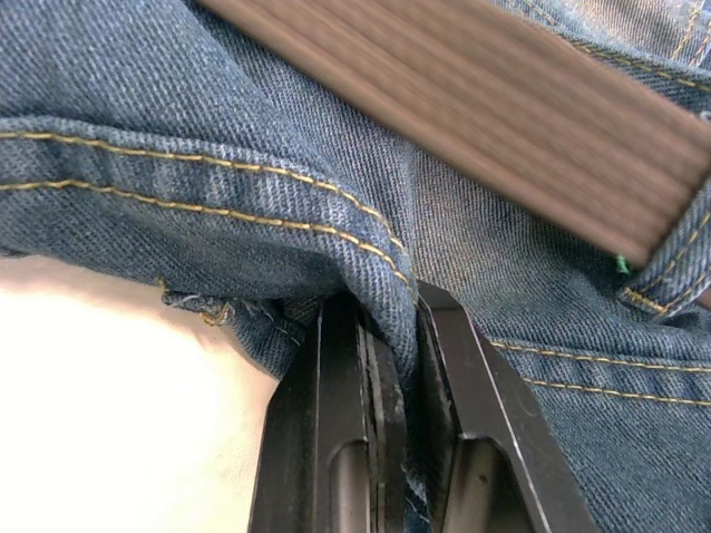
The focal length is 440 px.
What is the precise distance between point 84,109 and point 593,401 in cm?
11.0

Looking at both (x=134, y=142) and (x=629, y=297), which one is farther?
(x=629, y=297)

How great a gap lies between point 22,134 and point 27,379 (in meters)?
0.046

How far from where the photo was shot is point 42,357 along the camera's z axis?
0.083 m

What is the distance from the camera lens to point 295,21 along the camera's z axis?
0.088m

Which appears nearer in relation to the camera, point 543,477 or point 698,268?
point 543,477

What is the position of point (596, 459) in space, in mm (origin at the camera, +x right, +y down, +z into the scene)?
(48, 39, 87)

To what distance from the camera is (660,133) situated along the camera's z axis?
0.086m

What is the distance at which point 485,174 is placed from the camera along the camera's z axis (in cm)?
9.3

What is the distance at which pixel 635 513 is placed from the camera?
0.082m

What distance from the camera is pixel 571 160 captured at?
0.089 m

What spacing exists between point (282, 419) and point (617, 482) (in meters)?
0.069

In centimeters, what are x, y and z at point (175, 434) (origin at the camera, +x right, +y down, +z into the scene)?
(-3.6, 3.4, 8.8)

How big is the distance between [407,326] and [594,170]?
53mm

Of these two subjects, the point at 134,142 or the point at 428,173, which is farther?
the point at 428,173

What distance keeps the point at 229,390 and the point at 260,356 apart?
0.038 ft

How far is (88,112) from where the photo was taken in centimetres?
6.8

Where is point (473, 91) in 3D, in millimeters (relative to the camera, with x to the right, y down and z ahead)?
(24, -36, 89)

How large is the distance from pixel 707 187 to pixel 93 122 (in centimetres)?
11.1

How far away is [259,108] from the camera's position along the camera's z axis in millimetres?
71

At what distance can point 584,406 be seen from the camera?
0.092 metres
